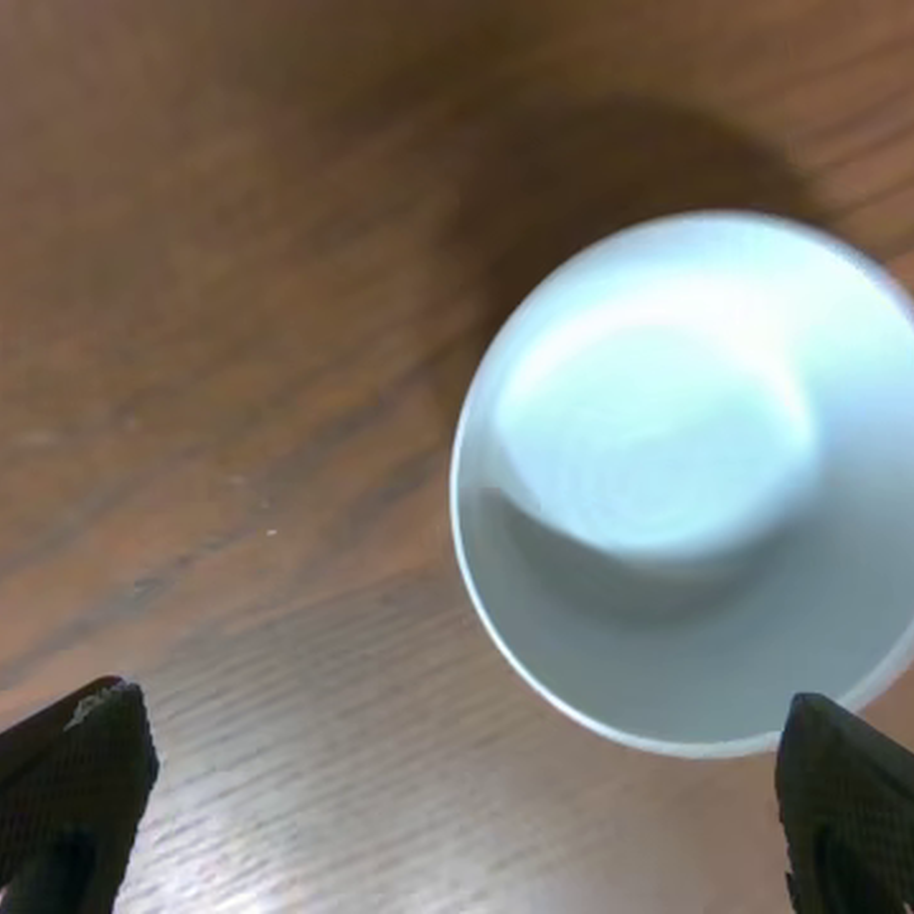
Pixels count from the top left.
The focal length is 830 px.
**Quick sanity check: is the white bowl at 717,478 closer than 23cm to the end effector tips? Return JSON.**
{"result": true}

